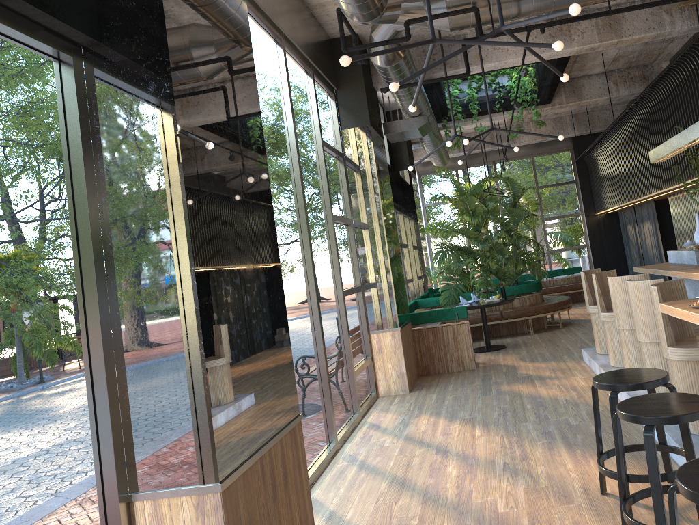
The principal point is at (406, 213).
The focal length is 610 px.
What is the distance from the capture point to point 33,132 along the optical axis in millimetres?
2273

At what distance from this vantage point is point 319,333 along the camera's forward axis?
5.35 metres

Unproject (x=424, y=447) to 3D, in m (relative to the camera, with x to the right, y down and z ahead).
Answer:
(0.15, 1.93, 5.01)

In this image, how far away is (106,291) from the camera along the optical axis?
2.46 metres

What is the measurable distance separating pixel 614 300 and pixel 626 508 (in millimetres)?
2950

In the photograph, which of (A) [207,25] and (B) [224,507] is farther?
(A) [207,25]

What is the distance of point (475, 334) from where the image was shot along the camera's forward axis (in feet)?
36.0

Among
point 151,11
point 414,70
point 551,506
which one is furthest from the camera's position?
point 414,70

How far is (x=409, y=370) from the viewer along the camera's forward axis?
7468 millimetres

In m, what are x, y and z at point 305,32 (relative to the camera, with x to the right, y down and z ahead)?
(-1.07, -1.90, 6.34)

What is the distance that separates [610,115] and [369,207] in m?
8.97

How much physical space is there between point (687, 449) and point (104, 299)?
2772 mm

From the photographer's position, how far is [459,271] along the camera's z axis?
1107 cm

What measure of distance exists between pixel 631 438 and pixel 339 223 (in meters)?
3.76

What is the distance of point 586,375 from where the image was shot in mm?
6739

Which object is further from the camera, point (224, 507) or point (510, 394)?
point (510, 394)

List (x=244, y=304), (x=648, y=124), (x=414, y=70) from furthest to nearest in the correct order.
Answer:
(x=648, y=124) > (x=414, y=70) > (x=244, y=304)

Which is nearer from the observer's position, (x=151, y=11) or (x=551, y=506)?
(x=151, y=11)

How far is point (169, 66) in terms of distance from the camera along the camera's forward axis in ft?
8.18

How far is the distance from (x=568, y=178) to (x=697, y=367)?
11.7 meters

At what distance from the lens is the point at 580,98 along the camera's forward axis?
438 inches

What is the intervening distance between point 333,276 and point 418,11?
2752 millimetres

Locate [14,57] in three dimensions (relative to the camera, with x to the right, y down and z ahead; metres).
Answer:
(-1.45, -0.58, 2.24)
